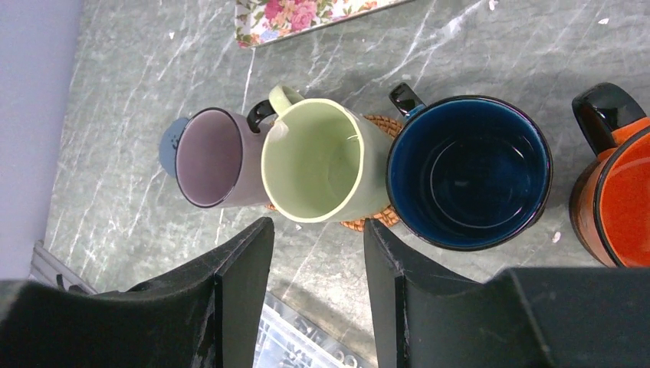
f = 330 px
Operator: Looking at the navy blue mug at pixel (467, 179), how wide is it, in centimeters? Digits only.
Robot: 8.7
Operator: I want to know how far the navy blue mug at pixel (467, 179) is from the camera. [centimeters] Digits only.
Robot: 26.2
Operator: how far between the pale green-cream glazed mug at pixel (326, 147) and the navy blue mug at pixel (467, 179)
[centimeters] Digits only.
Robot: 12.3
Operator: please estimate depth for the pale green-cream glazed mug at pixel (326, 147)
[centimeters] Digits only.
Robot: 30.1
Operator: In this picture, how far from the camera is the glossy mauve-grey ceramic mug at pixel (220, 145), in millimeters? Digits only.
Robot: 330
